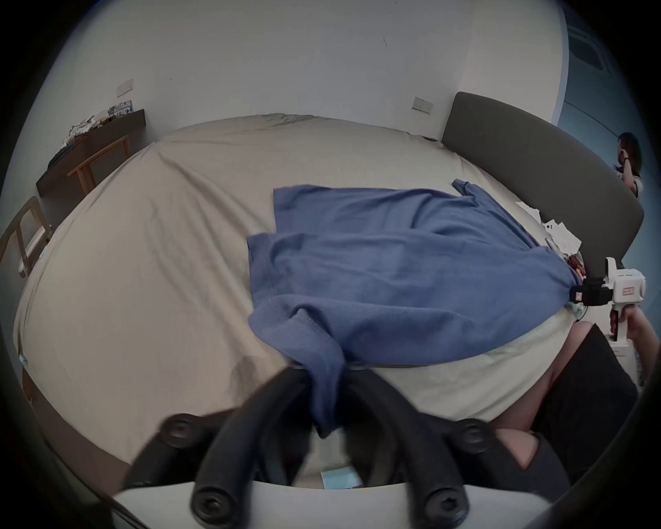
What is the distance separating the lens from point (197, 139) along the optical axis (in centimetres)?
54.5

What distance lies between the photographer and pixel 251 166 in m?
0.36

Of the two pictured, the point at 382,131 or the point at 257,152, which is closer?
the point at 257,152

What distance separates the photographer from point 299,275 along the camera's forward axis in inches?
7.42

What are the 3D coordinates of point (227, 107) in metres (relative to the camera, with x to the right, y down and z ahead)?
(-0.664, -1.011, 0.865)

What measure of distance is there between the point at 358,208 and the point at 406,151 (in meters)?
0.58

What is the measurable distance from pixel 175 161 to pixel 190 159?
0.06 m

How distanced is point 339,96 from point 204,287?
1.38 m

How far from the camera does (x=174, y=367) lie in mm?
119

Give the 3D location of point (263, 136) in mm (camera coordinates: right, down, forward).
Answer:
(-234, -450, 562)

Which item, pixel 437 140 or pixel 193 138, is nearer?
pixel 193 138

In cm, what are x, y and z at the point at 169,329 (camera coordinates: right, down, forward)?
(-15.3, 6.1, 13.8)

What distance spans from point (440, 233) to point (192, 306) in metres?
0.33

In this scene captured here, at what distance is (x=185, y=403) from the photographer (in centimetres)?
10.3

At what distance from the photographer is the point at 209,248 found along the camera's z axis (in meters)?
0.20

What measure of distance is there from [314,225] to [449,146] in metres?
1.56

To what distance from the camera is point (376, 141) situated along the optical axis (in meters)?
0.69

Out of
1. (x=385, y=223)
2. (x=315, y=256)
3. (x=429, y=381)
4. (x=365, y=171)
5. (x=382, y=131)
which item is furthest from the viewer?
(x=382, y=131)

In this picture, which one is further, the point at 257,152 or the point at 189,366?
the point at 257,152

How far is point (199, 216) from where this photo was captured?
0.24 meters

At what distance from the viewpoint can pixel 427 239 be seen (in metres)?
0.23

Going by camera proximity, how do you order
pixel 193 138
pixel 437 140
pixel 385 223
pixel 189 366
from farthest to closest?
pixel 437 140
pixel 193 138
pixel 385 223
pixel 189 366

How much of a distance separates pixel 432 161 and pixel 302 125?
1.935 feet
